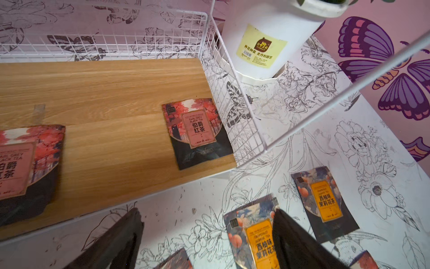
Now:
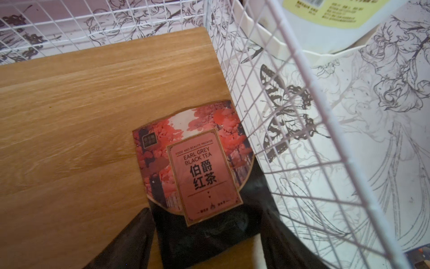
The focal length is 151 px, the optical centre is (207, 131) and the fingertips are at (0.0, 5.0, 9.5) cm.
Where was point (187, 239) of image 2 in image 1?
[190, 154]
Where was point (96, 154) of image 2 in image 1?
[141, 109]
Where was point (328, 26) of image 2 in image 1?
[255, 65]
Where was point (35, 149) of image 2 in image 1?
[109, 103]
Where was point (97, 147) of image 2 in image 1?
[142, 106]
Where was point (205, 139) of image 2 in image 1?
[199, 113]
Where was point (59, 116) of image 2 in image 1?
[121, 89]
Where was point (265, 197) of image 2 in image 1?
[227, 141]
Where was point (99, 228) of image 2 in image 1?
[144, 141]
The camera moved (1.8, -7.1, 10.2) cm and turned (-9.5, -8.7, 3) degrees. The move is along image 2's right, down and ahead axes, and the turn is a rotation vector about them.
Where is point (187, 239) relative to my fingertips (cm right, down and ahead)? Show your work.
In image 1: (190, 154)
Lens distortion: small
With the camera's turn undone = (190, 154) rotated by (9.5, 8.7, -3) degrees = (214, 129)
Parallax in y = 129 - 239 = -110 px
Pixels from centre = 129 - 131 = -2 px
Depth = (focal length · move down - pixels from centre · move ahead) / parallax = (151 · (-7.1) - (-2) · 10.2) / (-110) = (-1072.1 - (-20.4)) / (-110) = -1051.7 / (-110) = 9.6 cm
Right of the camera ≈ -1.3 cm
Down from the camera ≈ 6.4 cm
From the fingertips = (right, down, depth) - fingertips = (-1.3, 6.4, 9.6) - (0.0, 5.0, 9.5) = (-1.3, 1.4, 0.1) cm
Would the fingertips close on that exact spot? maybe
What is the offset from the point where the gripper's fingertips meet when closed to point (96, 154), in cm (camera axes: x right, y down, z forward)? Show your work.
In image 1: (141, 109)
Lens distortion: small
With the camera's turn undone = (141, 109) rotated by (9.5, 8.7, -3) degrees = (163, 87)
Parallax in x = 163 - 96 = 67 px
Pixels from centre = 163 - 207 = -44 px
Depth = (focal length · move right - pixels from centre · move ahead) / parallax = (151 · 1.8 - (-44) · 10.2) / 67 = (271.8 - (-448.8)) / 67 = 720.6 / 67 = 10.8 cm
Right of the camera ≈ -8.0 cm
Down from the camera ≈ 1.5 cm
From the fingertips = (right, down, depth) - fingertips = (-8.0, 1.5, 10.8) - (0.0, 5.0, 9.5) = (-8.0, -3.5, 1.3) cm
Would the fingertips close on that exact spot? no
